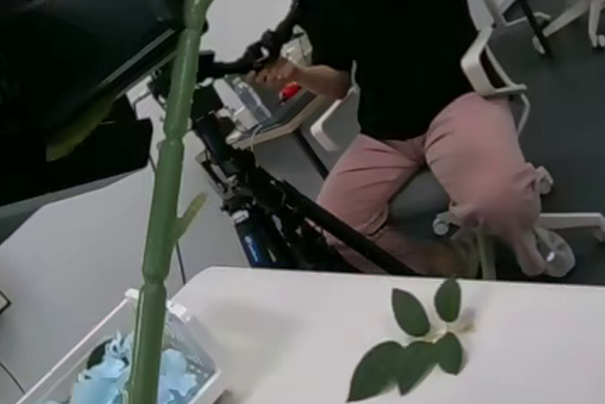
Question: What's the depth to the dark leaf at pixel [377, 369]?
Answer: 53.3 cm

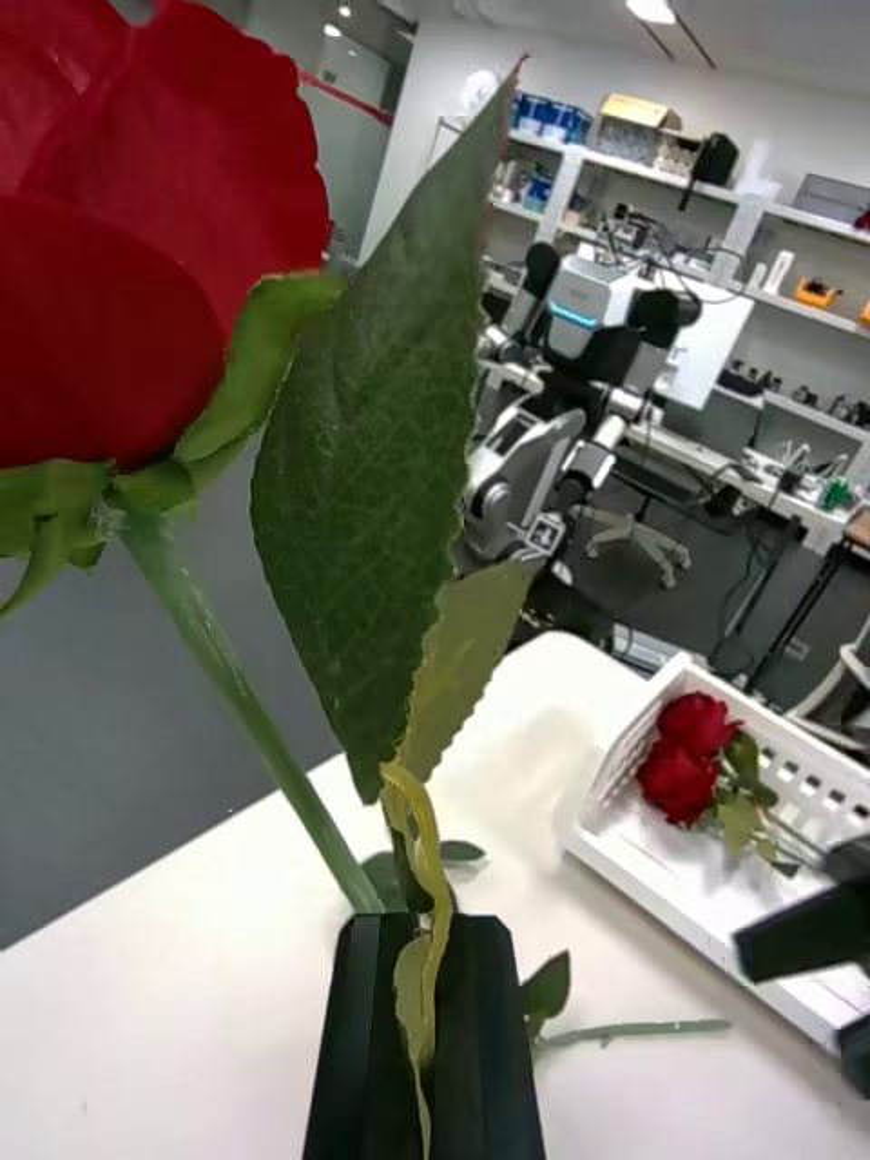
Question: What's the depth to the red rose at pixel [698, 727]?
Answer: 71.7 cm

